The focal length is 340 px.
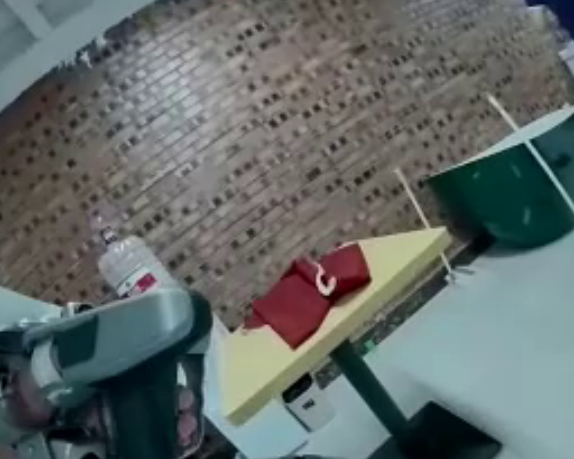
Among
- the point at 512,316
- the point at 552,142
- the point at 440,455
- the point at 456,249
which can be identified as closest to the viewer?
the point at 440,455

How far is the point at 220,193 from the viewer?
1.866 metres

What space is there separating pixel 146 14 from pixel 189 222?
1.299m

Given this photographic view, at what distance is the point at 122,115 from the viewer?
180.2cm

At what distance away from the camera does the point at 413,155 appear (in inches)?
82.16

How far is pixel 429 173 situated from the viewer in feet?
6.888

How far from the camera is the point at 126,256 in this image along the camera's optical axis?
1465mm

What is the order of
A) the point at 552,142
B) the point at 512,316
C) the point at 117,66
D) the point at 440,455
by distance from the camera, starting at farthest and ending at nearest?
the point at 117,66, the point at 552,142, the point at 512,316, the point at 440,455

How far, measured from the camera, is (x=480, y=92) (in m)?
2.227

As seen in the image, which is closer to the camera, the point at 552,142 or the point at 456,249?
the point at 552,142

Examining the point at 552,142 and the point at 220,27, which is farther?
the point at 220,27

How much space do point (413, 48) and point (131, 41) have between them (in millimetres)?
1761

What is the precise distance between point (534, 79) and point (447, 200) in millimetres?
1521

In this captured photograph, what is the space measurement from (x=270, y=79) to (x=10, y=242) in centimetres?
173.9

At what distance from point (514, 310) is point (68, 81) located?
2651mm

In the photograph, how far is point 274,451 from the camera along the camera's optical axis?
1441 millimetres

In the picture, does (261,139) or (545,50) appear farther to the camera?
(545,50)

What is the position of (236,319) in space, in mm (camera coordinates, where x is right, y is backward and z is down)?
(-286, -1837, 494)

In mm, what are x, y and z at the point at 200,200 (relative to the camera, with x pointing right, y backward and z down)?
(-467, -1845, -164)

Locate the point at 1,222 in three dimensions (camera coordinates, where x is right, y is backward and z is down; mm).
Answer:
(-1616, -1642, -100)

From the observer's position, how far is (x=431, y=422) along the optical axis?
1077 millimetres

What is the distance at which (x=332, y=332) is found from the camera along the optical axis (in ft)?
1.971

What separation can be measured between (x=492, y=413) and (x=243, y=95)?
1955 millimetres
